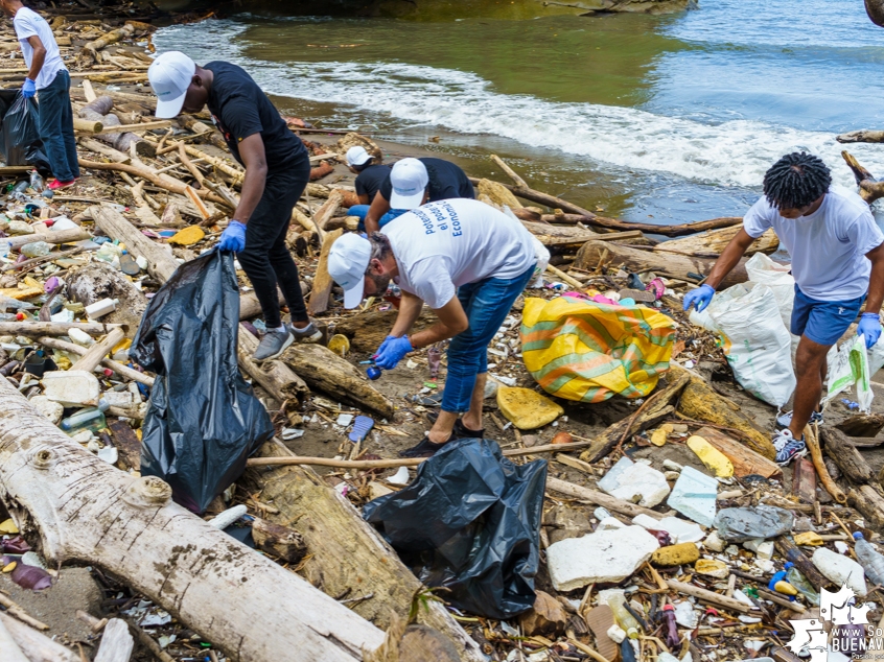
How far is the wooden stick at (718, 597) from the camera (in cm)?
283.0
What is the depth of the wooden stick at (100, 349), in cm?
387.9
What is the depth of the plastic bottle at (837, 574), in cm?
290.3
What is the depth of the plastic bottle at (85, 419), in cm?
346.5
